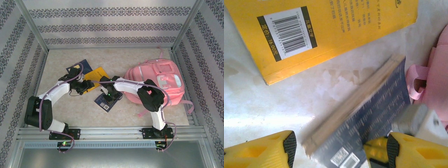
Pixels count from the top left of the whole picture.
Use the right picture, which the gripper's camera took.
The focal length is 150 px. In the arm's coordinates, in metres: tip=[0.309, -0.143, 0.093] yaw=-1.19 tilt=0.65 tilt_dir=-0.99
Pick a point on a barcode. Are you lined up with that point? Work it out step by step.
Barcode: pixel (287, 32)
Going straight down, the gripper lands at: (297, 97)
Offset right in the picture: about -0.008 m
Offset up in the picture: about 0.066 m
Picture right, in the arm's axes = (cos(yaw), sin(yaw)) = (cos(-1.19), sin(-1.19)) = (0.372, -0.928)
Picture up, in the arm's axes = (-sin(yaw), cos(yaw)) = (0.928, 0.372)
Move = offset right * picture right + offset up * picture up = -0.008 * (0.372, -0.928) + 0.066 * (0.928, 0.372) = (0.058, 0.032) m
Goal = tip + move = (0.309, -0.143) + (0.058, 0.032) = (0.367, -0.111) m
Length of the move = sqrt(0.058^2 + 0.032^2) = 0.066 m
Lined up (within 0.02 m)? 0.066 >= 0.02, so no
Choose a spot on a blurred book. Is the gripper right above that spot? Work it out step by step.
Blurred book: pixel (372, 114)
Going straight down, the gripper lands at: (297, 97)
Offset right in the picture: about 0.107 m
Offset up in the picture: about -0.049 m
Picture right, in the arm's axes = (cos(yaw), sin(yaw)) = (cos(-1.19), sin(-1.19)) = (0.372, -0.928)
Picture up, in the arm's axes = (-sin(yaw), cos(yaw)) = (0.928, 0.372)
Move = offset right * picture right + offset up * picture up = 0.107 * (0.372, -0.928) + (-0.049) * (0.928, 0.372) = (-0.006, -0.118) m
Goal = tip + move = (0.309, -0.143) + (-0.006, -0.118) = (0.303, -0.261) m
Length of the move = sqrt((-0.006)^2 + (-0.118)^2) = 0.118 m
Lined up (within 0.02 m)? 0.118 >= 0.02, so no
